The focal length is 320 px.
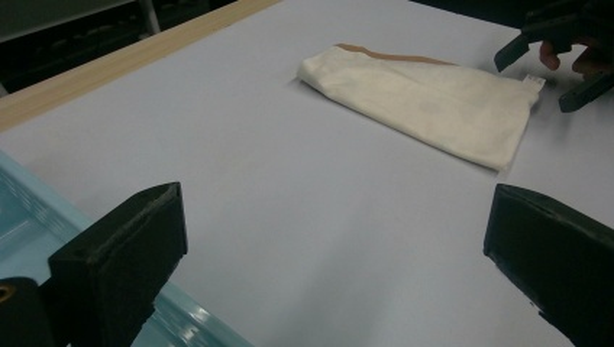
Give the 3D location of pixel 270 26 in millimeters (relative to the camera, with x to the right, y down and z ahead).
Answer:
(-54, -213, 454)

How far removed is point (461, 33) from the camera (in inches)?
18.59

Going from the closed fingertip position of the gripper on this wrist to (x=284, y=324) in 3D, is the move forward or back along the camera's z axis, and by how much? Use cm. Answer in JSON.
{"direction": "forward", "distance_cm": 7.6}

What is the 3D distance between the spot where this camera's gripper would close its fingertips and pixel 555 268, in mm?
65

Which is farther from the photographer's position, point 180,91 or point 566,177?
point 180,91

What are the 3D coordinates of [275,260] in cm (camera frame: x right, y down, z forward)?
(-2.1, 6.0, 21.6)

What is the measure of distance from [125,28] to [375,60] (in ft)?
6.469

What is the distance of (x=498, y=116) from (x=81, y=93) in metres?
0.462

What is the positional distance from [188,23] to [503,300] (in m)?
0.537

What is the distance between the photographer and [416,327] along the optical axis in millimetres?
192

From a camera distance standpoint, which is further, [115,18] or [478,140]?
[115,18]

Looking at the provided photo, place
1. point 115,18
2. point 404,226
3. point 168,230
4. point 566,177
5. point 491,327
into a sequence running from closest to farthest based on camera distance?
1. point 168,230
2. point 491,327
3. point 404,226
4. point 566,177
5. point 115,18

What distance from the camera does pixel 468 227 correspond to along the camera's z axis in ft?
0.795

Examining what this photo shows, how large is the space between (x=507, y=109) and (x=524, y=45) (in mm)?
93

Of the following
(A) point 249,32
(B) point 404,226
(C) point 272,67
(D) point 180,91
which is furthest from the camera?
(A) point 249,32

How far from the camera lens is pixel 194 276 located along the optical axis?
206 mm

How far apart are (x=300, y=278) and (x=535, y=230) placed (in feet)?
0.521

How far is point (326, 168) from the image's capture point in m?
0.275

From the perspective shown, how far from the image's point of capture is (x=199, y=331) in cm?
11.9

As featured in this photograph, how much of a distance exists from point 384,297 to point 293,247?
2.72 inches

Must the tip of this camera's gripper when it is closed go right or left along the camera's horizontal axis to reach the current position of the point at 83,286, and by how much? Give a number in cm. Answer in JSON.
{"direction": "left", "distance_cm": 4.8}

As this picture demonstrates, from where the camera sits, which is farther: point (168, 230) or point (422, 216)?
point (422, 216)

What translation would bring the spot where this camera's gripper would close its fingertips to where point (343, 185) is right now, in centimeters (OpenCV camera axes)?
(2.1, 0.3, 15.0)

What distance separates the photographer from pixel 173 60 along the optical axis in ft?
1.250

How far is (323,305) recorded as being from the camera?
0.198 meters

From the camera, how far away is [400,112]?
0.324 m

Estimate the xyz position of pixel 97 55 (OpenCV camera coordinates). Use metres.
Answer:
(-1.087, -0.614, 1.618)
